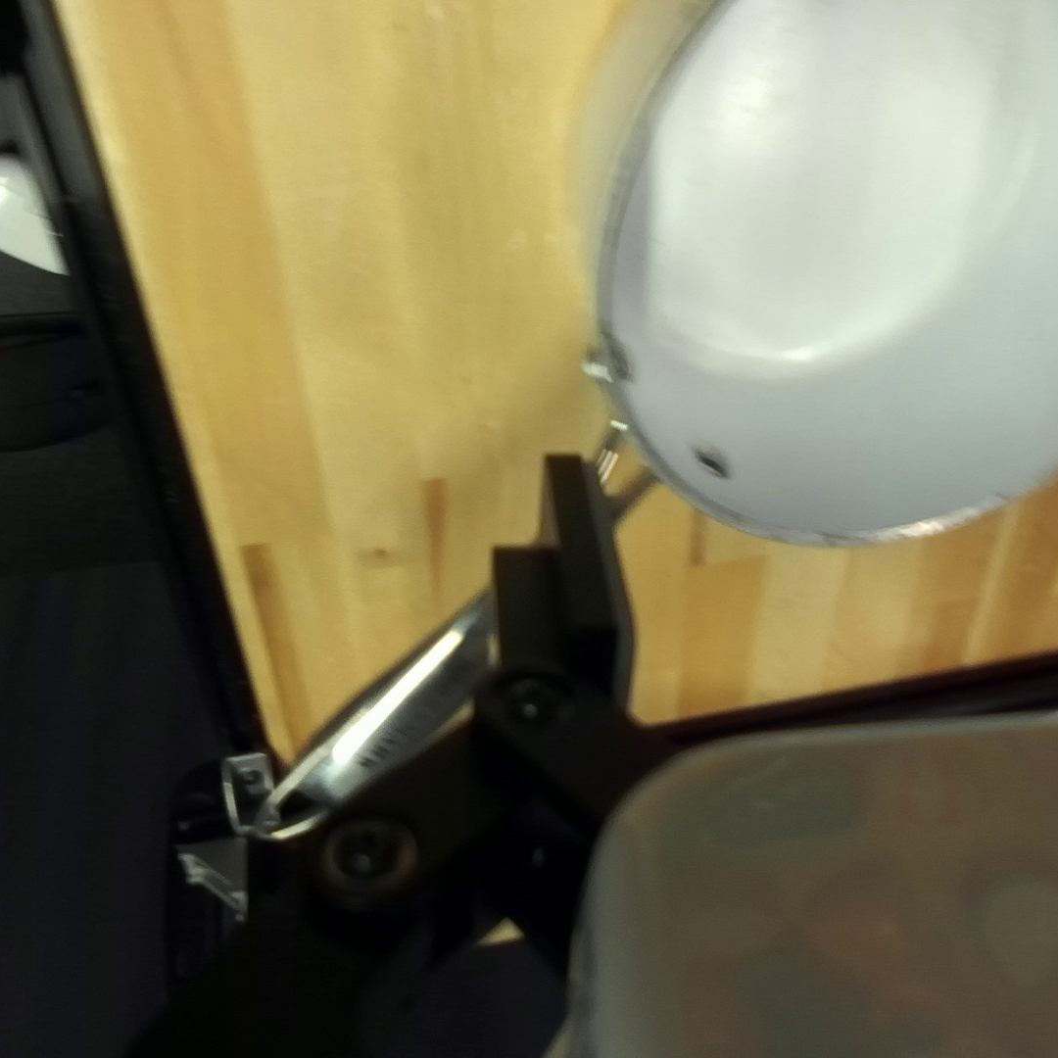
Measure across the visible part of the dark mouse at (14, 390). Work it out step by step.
Physical size ~ 6.2 cm
Edges: (4, 337), (25, 448)
Size in the image = sqrt((25 - 4)**2 + (448 - 337)**2) = 113 px
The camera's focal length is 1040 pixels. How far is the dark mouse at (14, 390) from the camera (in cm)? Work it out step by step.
Depth = focal length * physical size / size in the image = 1040 * 6.2 / 113 = 57.1 cm
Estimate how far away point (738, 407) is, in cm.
34.2
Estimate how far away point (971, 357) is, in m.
0.344
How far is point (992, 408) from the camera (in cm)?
33.7
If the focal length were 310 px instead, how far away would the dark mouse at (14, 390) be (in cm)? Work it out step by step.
Depth = focal length * physical size / size in the image = 310 * 6.2 / 113 = 17.0 cm
